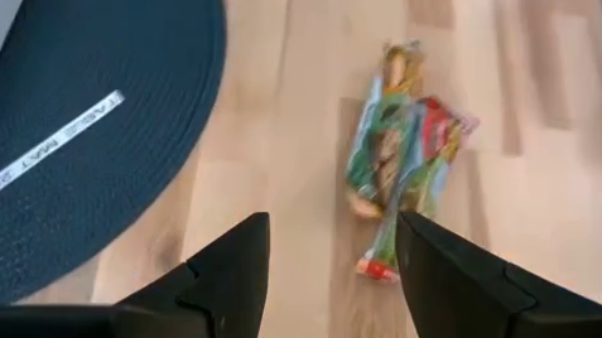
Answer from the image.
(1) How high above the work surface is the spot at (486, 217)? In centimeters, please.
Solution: 0.0 cm
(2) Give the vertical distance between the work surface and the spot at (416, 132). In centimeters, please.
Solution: 1.8 cm
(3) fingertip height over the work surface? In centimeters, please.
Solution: 13.8 cm
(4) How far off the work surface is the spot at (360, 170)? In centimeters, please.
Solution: 1.7 cm
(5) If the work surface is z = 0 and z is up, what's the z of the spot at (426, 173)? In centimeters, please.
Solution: 2.2 cm
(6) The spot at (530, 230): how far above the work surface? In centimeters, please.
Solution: 0.0 cm
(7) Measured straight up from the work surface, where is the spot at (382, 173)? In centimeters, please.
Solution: 1.9 cm
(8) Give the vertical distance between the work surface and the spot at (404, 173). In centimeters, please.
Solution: 1.7 cm
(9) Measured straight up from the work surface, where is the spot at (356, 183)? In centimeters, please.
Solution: 1.8 cm
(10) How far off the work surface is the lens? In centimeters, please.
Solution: 24.5 cm
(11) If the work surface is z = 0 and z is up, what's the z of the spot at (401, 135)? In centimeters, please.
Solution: 1.9 cm
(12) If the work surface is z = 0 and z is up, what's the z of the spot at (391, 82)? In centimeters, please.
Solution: 2.0 cm
